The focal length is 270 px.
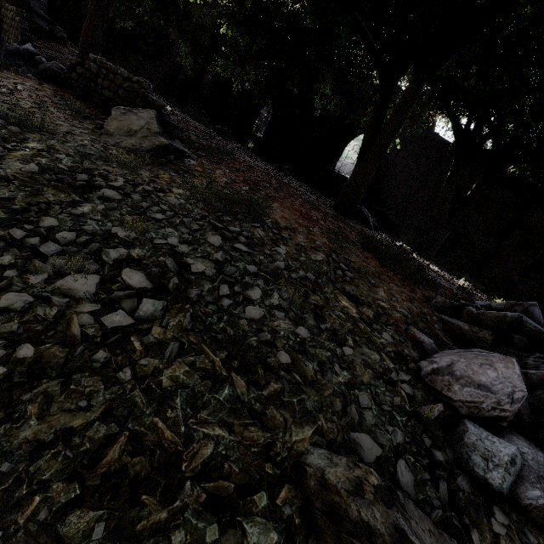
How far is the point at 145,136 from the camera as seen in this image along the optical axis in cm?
494

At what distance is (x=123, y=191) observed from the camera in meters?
3.46

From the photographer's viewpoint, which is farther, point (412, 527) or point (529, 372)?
point (529, 372)

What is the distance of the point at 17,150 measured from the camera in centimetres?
337

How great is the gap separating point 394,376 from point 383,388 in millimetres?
232

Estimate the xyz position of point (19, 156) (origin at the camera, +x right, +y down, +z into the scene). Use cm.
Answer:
(-305, -139, 329)

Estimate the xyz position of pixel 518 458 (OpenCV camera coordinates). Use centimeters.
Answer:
(187, 141, 206)

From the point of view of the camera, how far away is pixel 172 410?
1.68 m

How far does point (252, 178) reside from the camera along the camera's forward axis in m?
5.90

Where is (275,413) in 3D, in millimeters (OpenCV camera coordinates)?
(27, 1002, 1926)

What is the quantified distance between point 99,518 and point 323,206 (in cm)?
632

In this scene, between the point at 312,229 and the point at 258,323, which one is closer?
the point at 258,323

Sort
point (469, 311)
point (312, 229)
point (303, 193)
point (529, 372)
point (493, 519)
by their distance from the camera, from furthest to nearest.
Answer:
point (303, 193), point (312, 229), point (469, 311), point (529, 372), point (493, 519)

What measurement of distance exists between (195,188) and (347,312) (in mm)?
2983

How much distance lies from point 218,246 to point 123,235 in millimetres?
1023

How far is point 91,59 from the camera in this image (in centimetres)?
597

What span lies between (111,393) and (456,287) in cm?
643

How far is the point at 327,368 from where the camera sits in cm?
245

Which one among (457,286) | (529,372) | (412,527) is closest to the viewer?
(412,527)

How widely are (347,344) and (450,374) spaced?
3.42ft

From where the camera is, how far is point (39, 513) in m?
1.15

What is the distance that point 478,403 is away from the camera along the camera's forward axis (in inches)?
100.0

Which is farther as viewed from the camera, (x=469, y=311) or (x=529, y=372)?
(x=469, y=311)
